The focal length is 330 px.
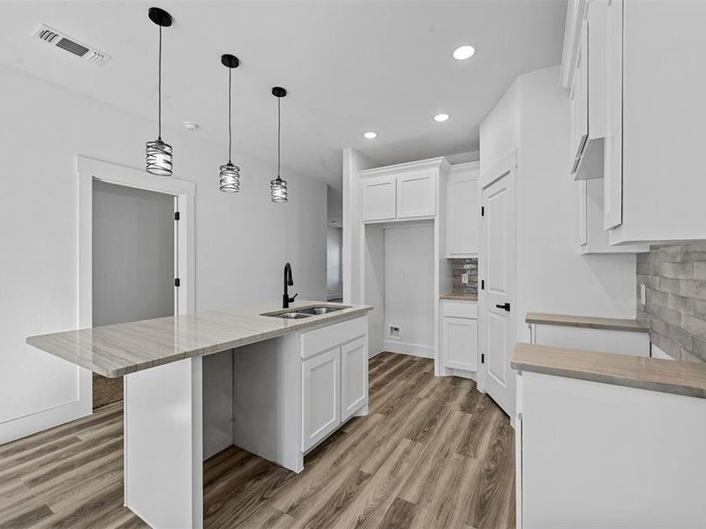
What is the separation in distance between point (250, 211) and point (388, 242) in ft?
6.35

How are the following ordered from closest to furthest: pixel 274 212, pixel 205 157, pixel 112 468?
pixel 112 468
pixel 205 157
pixel 274 212

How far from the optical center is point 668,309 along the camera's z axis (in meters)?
1.57

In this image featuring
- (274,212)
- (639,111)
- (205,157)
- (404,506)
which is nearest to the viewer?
(639,111)

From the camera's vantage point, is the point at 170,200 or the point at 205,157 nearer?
the point at 205,157

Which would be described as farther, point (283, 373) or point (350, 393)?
point (350, 393)

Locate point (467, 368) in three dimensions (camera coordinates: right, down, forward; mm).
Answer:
(1235, 1128, 3537)

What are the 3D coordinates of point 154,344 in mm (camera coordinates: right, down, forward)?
(-882, 356, 1496)

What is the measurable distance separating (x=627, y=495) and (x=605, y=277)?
161 cm

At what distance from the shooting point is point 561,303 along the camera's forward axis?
2340 millimetres

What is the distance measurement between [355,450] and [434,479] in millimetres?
566

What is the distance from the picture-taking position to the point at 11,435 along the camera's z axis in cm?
245

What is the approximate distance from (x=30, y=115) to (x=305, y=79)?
2110 mm

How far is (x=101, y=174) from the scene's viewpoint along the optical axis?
296 cm

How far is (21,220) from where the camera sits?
2525 mm

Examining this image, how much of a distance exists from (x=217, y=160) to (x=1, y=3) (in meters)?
2.16

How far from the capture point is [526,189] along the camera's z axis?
246 centimetres

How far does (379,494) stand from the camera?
1.82 metres

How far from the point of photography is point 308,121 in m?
3.39

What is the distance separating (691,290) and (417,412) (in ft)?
6.82

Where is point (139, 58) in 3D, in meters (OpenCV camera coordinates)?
(-1.49, -1.44, 2.35)

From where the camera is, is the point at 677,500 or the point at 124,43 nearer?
the point at 677,500

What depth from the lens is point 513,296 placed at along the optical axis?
8.49 ft
